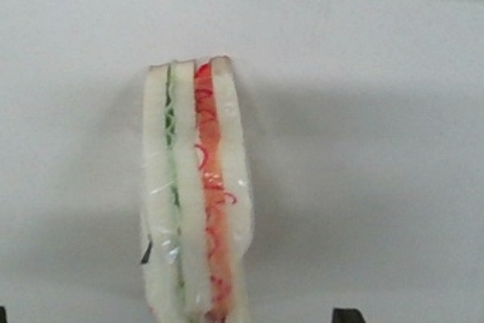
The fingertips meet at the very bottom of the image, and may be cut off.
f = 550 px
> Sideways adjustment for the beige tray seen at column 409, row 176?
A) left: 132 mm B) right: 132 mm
B
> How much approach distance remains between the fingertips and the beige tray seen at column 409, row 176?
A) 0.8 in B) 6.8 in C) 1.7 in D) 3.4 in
B
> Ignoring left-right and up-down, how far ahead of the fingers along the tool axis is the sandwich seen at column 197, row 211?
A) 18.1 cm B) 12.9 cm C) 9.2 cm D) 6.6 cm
C
